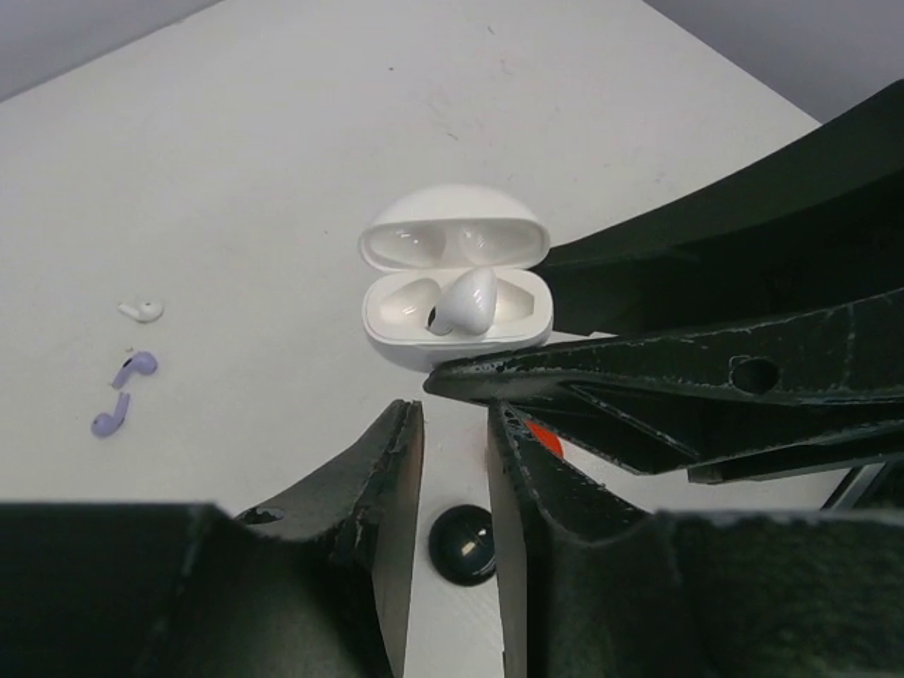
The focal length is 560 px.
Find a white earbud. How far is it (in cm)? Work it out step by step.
Location: (466, 310)
Edges: (439, 301), (495, 301)
Size in pixels = 495 − 439 = 56 px
Real size ≈ 1.3 cm
Depth = focal length × real size ÷ size in pixels = 560 × 1.3 ÷ 56 = 13.0 cm
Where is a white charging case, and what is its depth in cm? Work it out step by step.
Location: (441, 232)
Edges: (450, 185), (460, 357)
Size in pixels = √((460 − 450)² + (357 − 185)²) = 172 px
Real size ≈ 4.2 cm
Depth = focal length × real size ÷ size in pixels = 560 × 4.2 ÷ 172 = 13.7 cm
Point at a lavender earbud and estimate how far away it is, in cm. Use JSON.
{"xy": [105, 424], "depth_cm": 36.9}
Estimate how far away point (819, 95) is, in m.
0.55
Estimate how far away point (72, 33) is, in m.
0.52
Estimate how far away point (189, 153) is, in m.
0.48
